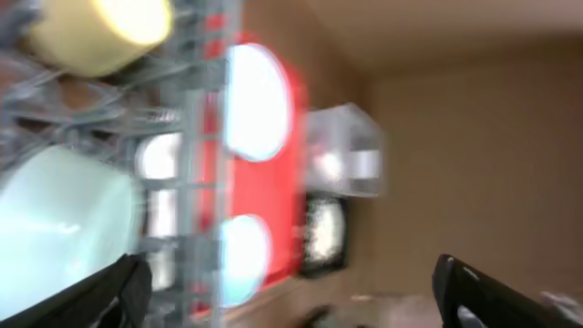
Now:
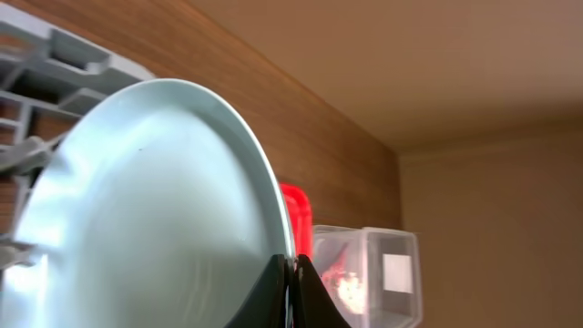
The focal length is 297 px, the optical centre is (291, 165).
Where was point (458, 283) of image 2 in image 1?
[411, 188]
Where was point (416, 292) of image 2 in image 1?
[378, 179]
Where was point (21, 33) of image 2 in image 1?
out of view
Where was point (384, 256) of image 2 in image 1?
[357, 153]
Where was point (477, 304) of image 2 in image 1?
[423, 203]
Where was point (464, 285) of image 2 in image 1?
[415, 189]
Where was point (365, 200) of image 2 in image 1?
hidden
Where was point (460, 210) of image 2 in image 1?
[420, 131]
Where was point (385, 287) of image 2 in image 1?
[355, 177]
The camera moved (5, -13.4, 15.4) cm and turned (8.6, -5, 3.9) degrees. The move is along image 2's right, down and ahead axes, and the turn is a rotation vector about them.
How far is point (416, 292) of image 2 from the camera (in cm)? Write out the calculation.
Same point in image 1: (378, 179)
Lens distortion: small
Without the rotation = (378, 179) rotated by (-8.6, 5, -3.9) degrees = (411, 218)
Disparity in y = 218 - 292 = -74 px
Pixels from centre = 218 - 165 = 53 px
Depth = (focal length * move down - pixels from centre * move ahead) / disparity = (297 * (-13.4) - 53 * 15.4) / (-74) = (-3979.8 - 816.2) / (-74) = -4796 / (-74) = 64.8 cm
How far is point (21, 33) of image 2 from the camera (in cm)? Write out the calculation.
Same point in image 1: out of view, so can't triangulate
Estimated depth: about 14.5 cm
